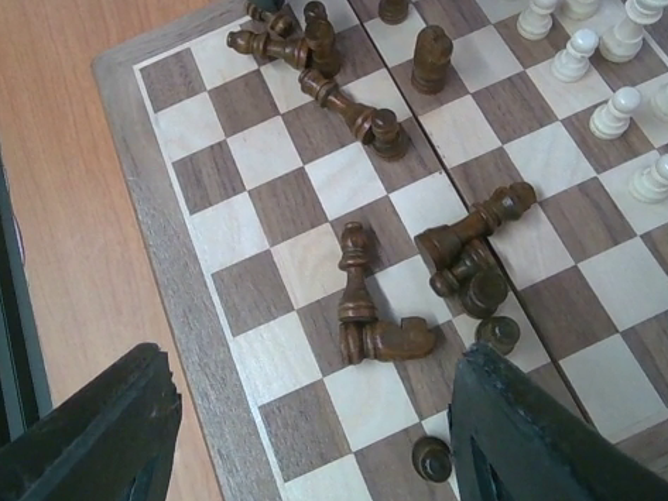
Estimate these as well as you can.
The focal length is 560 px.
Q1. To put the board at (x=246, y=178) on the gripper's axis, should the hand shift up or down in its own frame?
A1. Down.

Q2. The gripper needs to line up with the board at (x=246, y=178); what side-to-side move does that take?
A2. 3.3 centimeters left.

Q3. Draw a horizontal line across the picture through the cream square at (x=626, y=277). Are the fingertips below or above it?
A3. Below.

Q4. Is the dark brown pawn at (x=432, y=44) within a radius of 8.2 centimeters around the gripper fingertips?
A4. No.

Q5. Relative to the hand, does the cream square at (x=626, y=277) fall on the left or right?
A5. Right.

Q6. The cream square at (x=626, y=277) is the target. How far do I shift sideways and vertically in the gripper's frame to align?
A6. 13.0 centimeters right, then 6.5 centimeters down.

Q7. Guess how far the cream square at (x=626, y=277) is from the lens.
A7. 22.8 centimeters.

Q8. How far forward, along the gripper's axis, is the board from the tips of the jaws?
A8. 16.9 centimeters.

